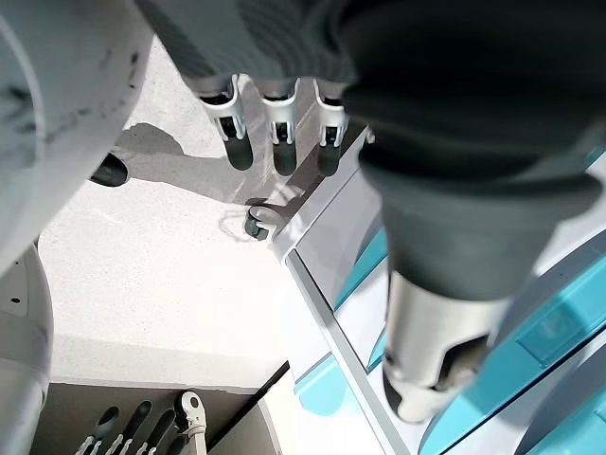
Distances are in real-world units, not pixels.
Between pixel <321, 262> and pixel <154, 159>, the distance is 43.2 cm.
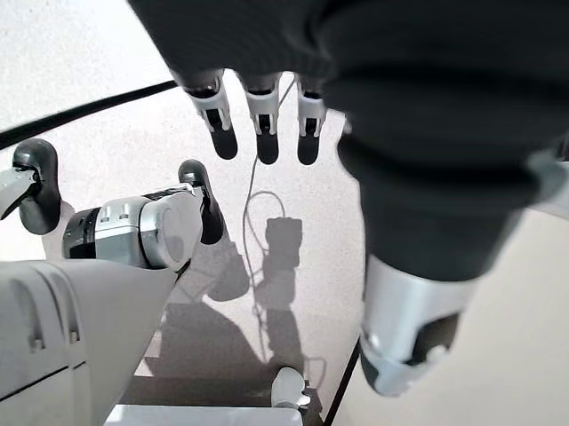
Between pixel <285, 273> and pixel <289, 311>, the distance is 10.8 cm.
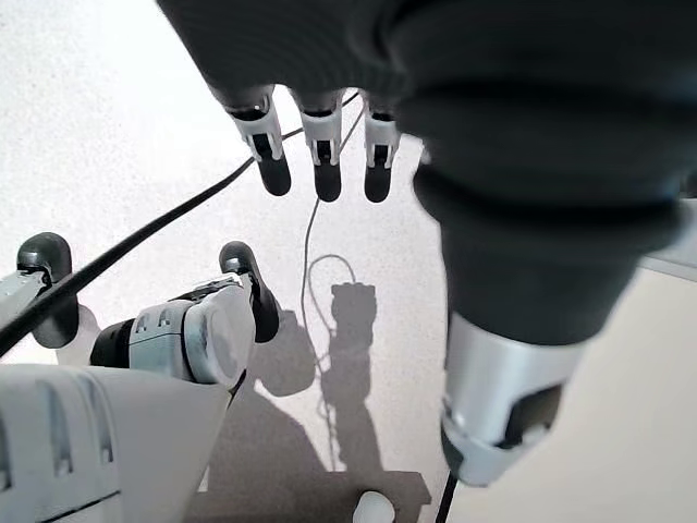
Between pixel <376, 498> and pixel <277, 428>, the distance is 27.6 cm.
